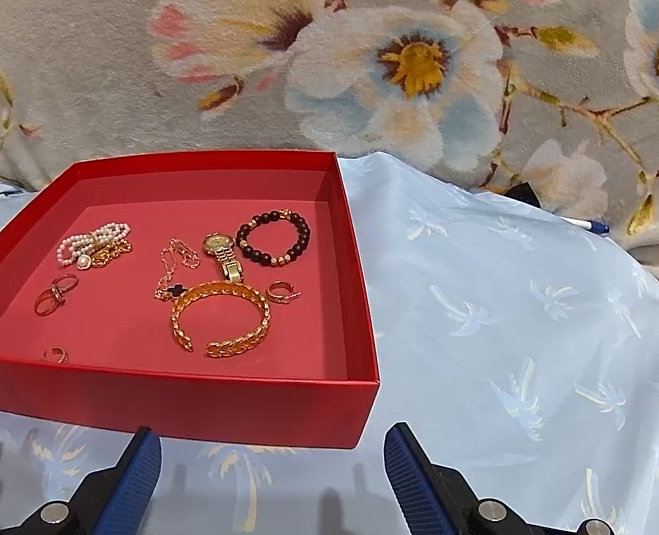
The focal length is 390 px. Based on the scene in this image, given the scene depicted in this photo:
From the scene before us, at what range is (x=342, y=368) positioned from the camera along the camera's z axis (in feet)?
0.668

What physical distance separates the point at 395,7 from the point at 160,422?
0.377 meters

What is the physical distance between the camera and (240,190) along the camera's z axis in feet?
1.122

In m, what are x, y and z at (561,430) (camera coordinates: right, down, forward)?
(0.137, 0.085, 0.184)

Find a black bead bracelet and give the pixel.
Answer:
(273, 237)

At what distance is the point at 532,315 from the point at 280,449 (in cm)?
20.0

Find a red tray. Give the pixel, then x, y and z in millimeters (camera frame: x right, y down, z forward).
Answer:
(142, 408), at (-76, 56, 140)

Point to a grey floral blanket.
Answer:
(398,33)

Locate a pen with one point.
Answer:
[588, 225]

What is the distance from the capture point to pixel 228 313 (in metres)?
0.229

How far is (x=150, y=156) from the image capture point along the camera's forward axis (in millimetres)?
316

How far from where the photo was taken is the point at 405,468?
94 millimetres

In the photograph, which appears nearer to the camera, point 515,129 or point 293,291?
point 293,291

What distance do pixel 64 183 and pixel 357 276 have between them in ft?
0.909

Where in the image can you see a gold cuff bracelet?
[220,318]

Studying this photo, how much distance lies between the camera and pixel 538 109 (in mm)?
359

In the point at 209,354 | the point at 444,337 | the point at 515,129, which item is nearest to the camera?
the point at 209,354

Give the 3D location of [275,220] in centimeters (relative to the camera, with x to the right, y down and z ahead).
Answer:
(-4.3, -3.8, 32.0)

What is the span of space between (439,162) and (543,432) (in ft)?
1.021

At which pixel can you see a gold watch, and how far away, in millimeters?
[225,259], 258 millimeters

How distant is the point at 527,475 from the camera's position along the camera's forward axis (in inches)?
6.20

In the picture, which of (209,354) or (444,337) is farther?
(444,337)

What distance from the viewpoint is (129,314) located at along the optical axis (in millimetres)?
221
